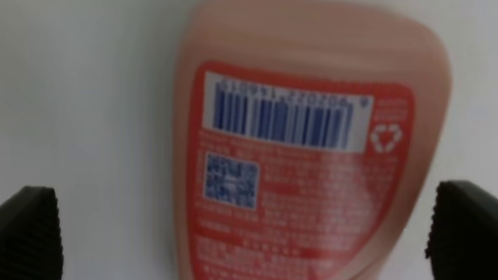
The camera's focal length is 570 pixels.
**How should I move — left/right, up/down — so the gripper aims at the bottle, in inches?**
0.6 to the right and 0.9 up

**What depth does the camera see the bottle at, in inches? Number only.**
4.7

